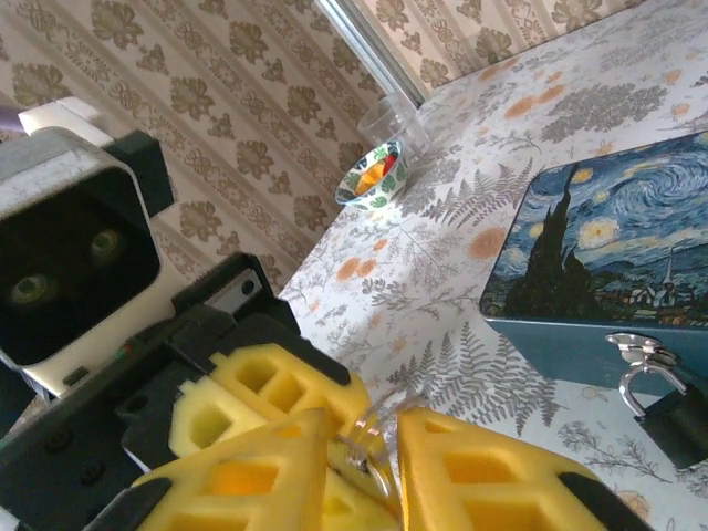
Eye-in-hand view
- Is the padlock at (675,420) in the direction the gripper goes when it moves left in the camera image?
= no
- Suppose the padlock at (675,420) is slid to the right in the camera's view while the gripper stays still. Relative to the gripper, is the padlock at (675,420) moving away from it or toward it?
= away from it
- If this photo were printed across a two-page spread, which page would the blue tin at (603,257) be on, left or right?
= right
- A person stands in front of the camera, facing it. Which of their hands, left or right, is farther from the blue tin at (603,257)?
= right
